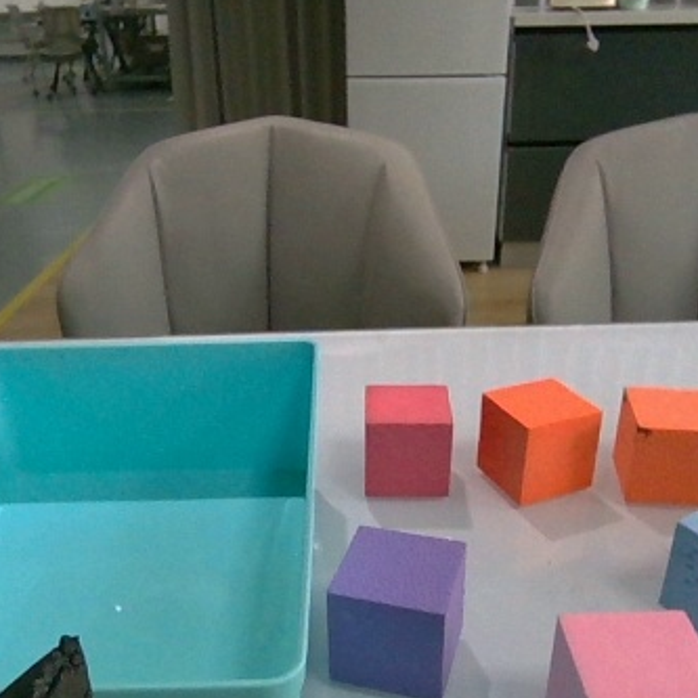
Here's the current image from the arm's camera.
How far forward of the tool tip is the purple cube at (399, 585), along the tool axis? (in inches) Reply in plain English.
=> Still 9.5 inches.
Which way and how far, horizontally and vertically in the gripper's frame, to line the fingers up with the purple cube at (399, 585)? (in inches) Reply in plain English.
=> The gripper should go 1.0 inches right and 7.4 inches down.
